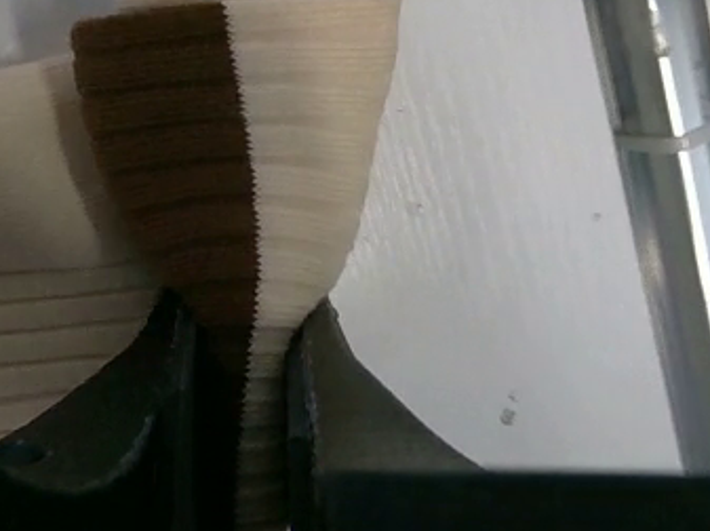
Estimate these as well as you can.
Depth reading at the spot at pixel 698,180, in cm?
20.8 cm.
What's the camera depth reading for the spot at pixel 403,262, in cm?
17.8 cm.
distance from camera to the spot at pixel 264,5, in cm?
11.6 cm.
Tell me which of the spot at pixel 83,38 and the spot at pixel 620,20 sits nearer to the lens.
The spot at pixel 83,38.
